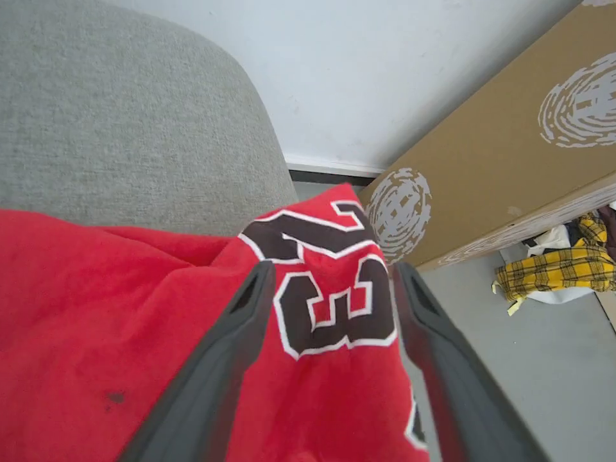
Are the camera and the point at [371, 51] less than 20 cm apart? nope
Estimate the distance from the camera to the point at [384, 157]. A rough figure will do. 78 cm
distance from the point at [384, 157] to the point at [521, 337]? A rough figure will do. 69 cm
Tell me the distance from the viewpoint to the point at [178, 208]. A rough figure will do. 20 cm
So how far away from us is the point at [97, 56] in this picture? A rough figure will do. 23 cm
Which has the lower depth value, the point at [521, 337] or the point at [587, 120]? the point at [587, 120]
